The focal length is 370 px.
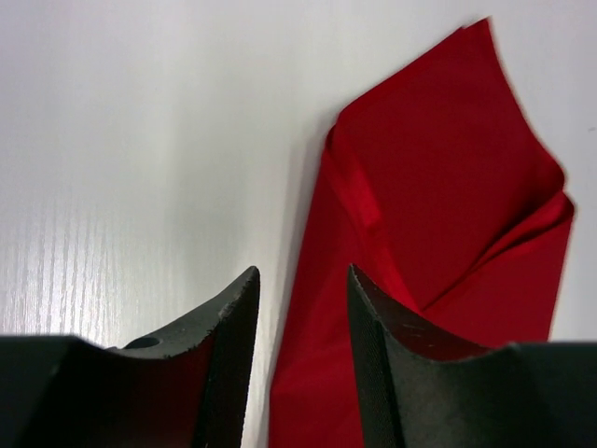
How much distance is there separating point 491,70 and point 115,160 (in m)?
0.287

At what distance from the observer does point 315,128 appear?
0.238 m

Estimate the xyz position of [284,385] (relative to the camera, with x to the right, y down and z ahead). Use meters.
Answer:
(-0.012, 0.101, 0.229)

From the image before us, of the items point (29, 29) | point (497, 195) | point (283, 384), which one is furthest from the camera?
point (497, 195)

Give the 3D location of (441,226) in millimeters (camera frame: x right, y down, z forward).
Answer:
(105, 1, 277)

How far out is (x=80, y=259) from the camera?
18.8 cm

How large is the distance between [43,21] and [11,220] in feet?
0.330

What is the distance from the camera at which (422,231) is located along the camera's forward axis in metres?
0.270

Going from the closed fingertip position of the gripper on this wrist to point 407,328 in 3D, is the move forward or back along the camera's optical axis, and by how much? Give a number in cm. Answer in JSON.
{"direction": "back", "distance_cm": 6.2}

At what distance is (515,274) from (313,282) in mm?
187

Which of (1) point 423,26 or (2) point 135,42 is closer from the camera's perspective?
(2) point 135,42

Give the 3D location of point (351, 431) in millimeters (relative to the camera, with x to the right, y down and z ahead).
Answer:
(32, 138, 243)

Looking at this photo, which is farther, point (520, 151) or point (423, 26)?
point (520, 151)

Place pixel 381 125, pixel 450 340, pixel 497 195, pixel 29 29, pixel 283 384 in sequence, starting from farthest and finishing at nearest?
pixel 497 195, pixel 381 125, pixel 283 384, pixel 29 29, pixel 450 340

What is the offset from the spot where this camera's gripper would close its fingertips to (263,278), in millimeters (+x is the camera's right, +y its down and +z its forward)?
(-23, 14, 76)

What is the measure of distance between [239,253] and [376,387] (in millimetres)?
146

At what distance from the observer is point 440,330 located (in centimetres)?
8.6

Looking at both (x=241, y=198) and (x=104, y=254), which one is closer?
(x=104, y=254)

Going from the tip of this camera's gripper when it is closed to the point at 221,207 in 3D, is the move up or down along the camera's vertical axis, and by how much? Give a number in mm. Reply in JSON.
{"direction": "up", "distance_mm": 29}

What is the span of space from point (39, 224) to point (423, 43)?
27.5 centimetres

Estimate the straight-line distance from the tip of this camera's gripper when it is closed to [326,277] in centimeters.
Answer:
9.2

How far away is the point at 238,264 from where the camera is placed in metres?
0.219

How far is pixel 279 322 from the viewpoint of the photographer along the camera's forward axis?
0.230 metres

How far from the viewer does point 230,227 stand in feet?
0.713

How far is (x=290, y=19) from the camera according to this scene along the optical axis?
23.1 cm

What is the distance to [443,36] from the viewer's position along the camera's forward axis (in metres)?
0.279

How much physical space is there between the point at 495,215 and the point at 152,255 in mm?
261
